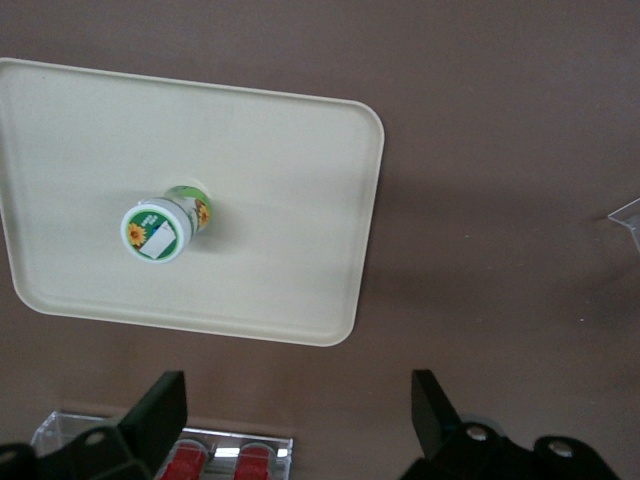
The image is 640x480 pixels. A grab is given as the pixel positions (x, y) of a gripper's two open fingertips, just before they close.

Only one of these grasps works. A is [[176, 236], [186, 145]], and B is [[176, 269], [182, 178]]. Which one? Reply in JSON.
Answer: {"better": "B", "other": "finger_hits_object"}

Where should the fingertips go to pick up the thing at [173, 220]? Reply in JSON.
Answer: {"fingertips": [[138, 190], [194, 255]]}

